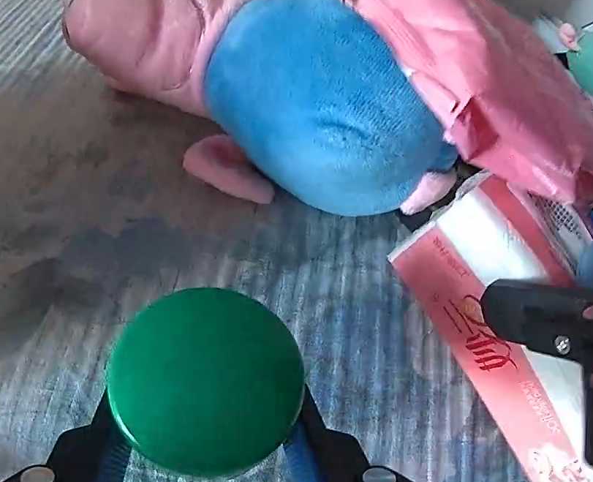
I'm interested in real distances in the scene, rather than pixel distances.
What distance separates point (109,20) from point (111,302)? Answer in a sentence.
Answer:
Point (111,302) lies at a distance from point (109,20) of about 13.6 cm.
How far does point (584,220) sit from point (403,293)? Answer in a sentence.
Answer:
The segment joining point (403,293) and point (584,220) has a length of 10.8 cm.
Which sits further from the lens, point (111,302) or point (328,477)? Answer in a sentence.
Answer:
Looking at point (328,477) and point (111,302), the one further back is point (111,302).
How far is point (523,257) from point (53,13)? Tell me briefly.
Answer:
The distance of point (523,257) from point (53,13) is about 40.8 cm.
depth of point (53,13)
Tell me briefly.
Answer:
Point (53,13) sits 33.0 cm from the camera.
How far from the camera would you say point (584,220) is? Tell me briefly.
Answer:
Point (584,220) sits 14.8 cm from the camera.
